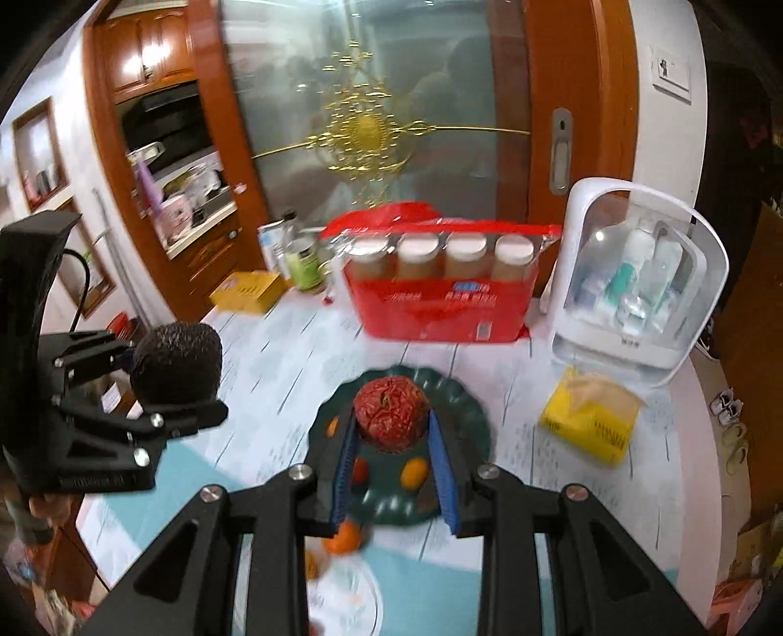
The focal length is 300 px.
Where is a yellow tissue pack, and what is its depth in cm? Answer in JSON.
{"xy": [593, 411], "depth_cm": 31.0}
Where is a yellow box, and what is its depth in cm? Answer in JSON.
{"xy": [254, 292], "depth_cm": 63.1}
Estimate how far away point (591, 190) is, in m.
0.28
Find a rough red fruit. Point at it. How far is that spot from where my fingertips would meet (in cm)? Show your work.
Where the fingertips would meet: pixel (395, 418), depth ≈ 12.9 cm
Rough red fruit: pixel (392, 409), depth ≈ 11.7 cm
Forward = object depth − fingertip depth = 11.7 − 12.9 = -1.2 cm
Right of the fingertips ≈ -0.1 cm
Down from the fingertips ≈ -0.7 cm
Total distance = √(forward² + right² + down²) = √((-1.2)² + (-0.1)² + (-0.7)²) = 1.4 cm
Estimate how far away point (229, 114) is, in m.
0.48
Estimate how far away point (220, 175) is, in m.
1.62
